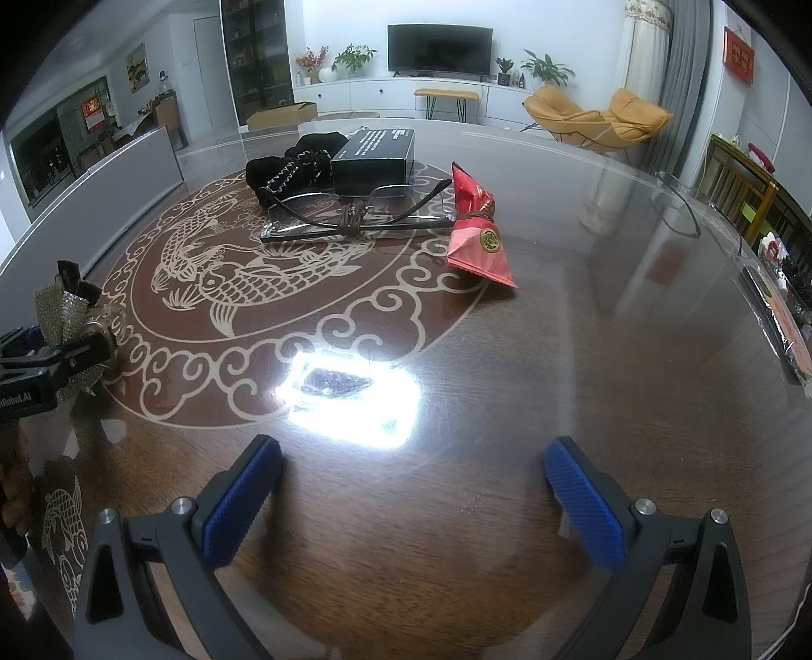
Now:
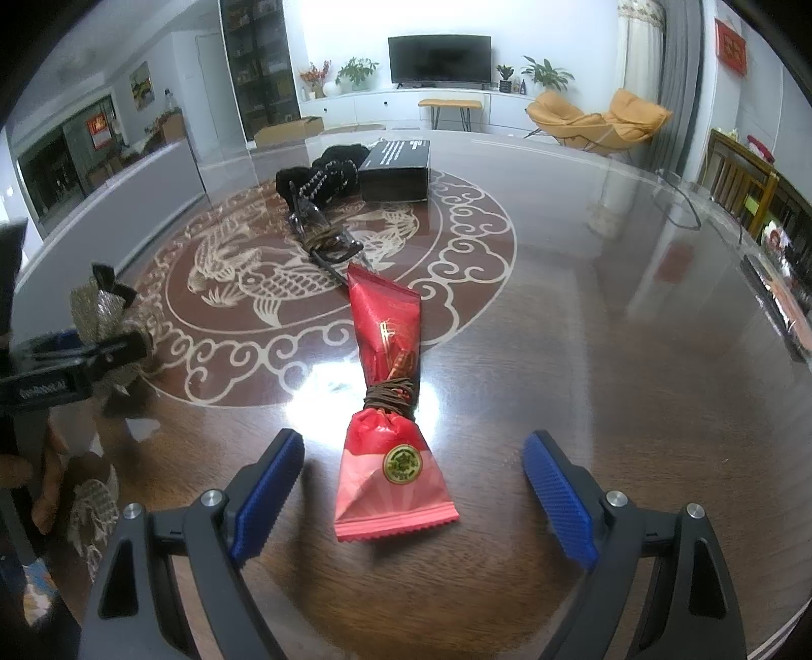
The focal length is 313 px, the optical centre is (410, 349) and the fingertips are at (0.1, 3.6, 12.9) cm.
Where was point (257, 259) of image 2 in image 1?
[219, 257]
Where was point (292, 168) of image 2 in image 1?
[264, 158]
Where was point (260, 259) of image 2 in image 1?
[223, 258]
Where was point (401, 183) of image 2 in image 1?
[378, 176]
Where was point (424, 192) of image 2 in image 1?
[402, 187]
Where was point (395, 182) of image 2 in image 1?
[372, 175]
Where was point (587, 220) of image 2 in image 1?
[580, 217]
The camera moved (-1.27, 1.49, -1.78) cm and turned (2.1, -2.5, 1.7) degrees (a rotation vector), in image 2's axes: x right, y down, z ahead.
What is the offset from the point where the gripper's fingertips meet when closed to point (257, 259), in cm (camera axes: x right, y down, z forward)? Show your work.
Match in image 1: (219, 257)
Lens distortion: too large to triangulate
Estimated depth ≈ 21.8 cm
Right of the camera ≈ -12.1 cm
Down from the camera ≈ -7.1 cm
Offset = (right, down, depth) - fingertips = (-12.1, -7.1, 21.8) - (0.1, 3.6, 12.9) = (-12.2, -10.7, 8.9) cm
Between the fingers? no
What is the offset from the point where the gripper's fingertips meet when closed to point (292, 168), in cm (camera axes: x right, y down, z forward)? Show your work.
Match in image 1: (264, 158)
Lens distortion: too large to triangulate
Estimated depth ≈ 24.1 cm
Right of the camera ≈ -11.0 cm
Down from the camera ≈ -16.9 cm
Offset = (right, down, depth) - fingertips = (-11.0, -16.9, 24.1) - (0.1, 3.6, 12.9) = (-11.1, -20.5, 11.2) cm
Between the fingers? no
